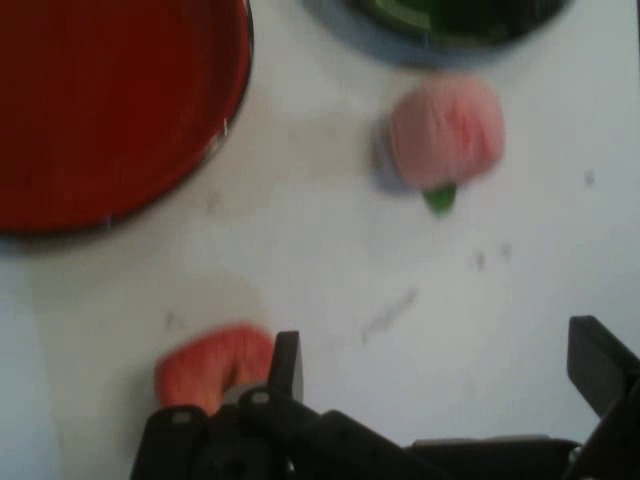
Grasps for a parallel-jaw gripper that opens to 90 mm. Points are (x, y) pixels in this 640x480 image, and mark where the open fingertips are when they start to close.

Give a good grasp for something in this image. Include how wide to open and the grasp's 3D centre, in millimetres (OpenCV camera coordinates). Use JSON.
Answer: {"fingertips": [[437, 75], [451, 190]], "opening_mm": 78, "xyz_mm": [80, -69, 390]}

